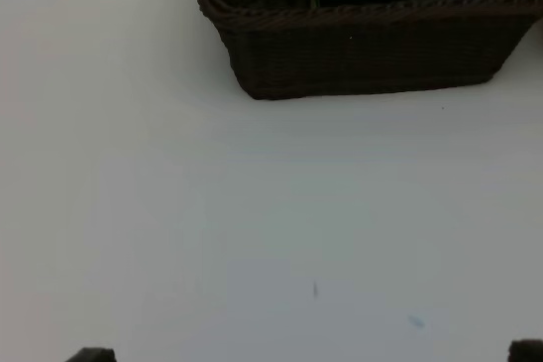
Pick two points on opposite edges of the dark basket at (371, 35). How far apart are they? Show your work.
Physical size ≈ 25.0 cm
Edges: (220, 37), (522, 37)
Size in the image = 522 - 220 = 302 px
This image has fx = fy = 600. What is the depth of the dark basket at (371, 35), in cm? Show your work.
Depth = focal length · physical size / size in the image = 600 · 25.0 / 302 = 49.7 cm
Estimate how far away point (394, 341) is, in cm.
41.2
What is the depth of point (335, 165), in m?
0.501
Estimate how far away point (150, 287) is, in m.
0.425
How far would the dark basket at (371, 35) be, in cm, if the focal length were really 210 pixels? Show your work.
Depth = focal length · physical size / size in the image = 210 · 25.0 / 302 = 17.4 cm
